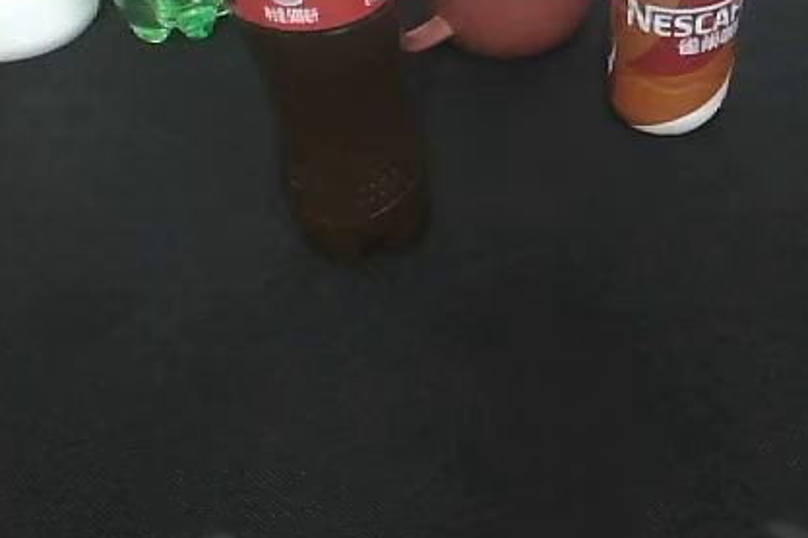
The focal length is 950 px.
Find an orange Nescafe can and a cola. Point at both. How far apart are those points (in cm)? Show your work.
Orange Nescafe can: pixel (673, 22), depth ≈ 38.6 cm
Cola: pixel (320, 31), depth ≈ 30.5 cm
Offset across the image ≈ 13.1 cm
Depth offset = 38.6 - 30.5 = 8.1 cm
Distance = √(offset across the image² + depth offset²) = √(13.1² + 8.1²) = 15.4 cm
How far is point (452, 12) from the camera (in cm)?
44.7
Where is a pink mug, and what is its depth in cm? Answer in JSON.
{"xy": [500, 14], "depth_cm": 43.9}
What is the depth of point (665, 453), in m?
0.33
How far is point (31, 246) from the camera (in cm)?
39.9
